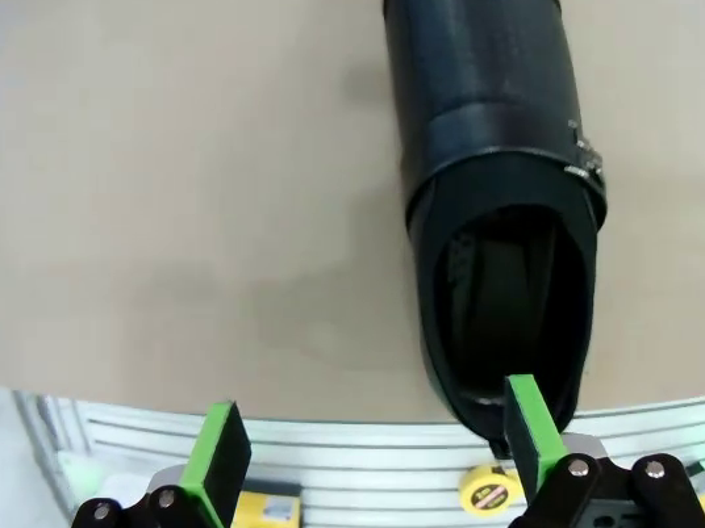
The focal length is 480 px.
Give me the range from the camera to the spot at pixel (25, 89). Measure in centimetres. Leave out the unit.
24

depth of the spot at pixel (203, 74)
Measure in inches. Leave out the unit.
9

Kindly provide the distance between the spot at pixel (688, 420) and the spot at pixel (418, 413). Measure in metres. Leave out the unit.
0.37

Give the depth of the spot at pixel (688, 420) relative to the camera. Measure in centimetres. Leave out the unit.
42

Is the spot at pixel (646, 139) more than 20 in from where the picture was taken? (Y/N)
N

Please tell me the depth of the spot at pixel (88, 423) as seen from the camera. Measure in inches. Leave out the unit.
19

